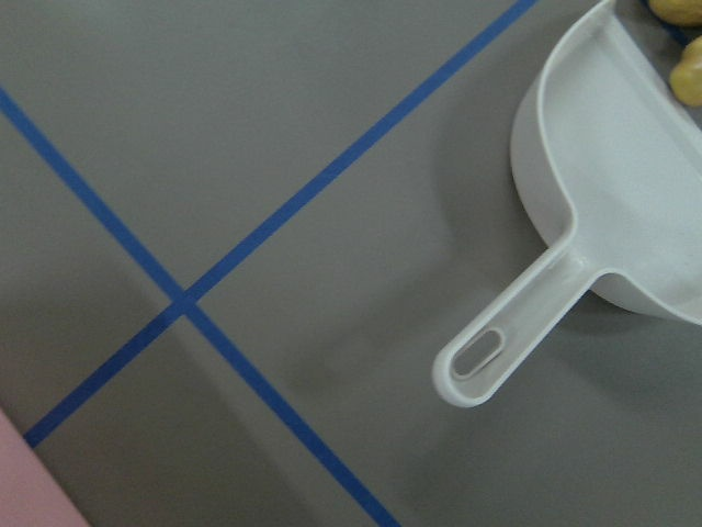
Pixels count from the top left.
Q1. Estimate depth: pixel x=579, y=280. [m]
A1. Around 0.293 m.

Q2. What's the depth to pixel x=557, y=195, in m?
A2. Depth: 0.301 m.

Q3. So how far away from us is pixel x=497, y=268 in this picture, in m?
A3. Roughly 0.348 m from the viewpoint.

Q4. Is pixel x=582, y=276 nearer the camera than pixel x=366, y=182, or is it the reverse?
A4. Should be pixel x=582, y=276.

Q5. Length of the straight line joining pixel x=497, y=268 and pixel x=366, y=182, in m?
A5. About 0.106 m apart.

